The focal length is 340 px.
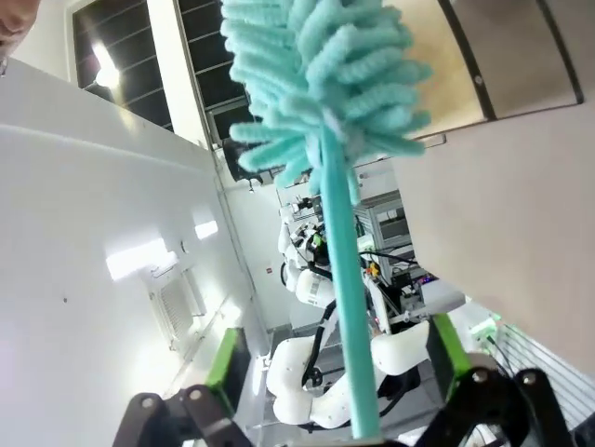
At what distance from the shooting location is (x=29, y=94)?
1.493 m

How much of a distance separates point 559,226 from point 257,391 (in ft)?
14.662

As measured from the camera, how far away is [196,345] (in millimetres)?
3079

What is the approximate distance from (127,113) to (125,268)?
5.039 feet

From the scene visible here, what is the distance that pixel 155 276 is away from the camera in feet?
8.980

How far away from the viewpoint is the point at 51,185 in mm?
1693

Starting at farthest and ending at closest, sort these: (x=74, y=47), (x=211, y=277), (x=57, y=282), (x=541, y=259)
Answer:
(x=74, y=47) > (x=211, y=277) > (x=57, y=282) > (x=541, y=259)

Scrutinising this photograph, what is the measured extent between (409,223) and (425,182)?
23.9 centimetres

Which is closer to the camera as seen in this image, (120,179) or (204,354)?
(120,179)

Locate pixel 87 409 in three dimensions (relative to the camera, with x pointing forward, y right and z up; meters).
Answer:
(1.438, -1.108, -0.969)

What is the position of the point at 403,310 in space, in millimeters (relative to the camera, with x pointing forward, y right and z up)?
(2400, 847, -588)

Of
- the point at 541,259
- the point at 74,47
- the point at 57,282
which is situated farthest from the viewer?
the point at 74,47

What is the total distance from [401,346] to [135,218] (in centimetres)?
248.7

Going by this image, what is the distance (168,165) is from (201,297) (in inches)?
60.93

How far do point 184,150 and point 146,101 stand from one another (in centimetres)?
182.4

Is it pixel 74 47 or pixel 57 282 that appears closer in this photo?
pixel 57 282

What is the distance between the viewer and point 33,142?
1561mm

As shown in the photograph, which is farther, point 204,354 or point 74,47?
point 74,47

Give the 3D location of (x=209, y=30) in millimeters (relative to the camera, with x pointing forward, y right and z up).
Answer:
(5223, -1447, 3621)

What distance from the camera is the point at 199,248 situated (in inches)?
157.21

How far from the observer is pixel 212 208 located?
16.149ft

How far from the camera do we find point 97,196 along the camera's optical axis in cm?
217.2

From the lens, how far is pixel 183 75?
16.999 ft
